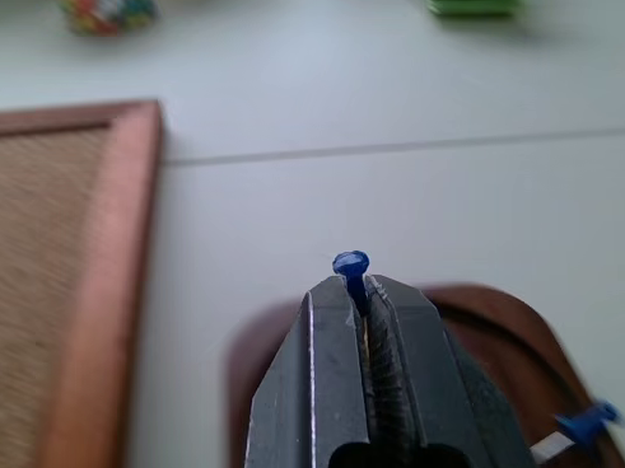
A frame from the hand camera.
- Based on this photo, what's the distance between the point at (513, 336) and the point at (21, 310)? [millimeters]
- approx 143 mm
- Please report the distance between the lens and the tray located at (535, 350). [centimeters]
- Depth: 14.0 cm.
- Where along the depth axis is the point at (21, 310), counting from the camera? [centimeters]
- Depth: 14.1 cm.
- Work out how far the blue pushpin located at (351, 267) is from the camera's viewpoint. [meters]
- Around 0.100 m.
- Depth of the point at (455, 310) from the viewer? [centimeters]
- 14.9 cm or so.
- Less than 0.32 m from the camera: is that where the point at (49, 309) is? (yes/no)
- yes
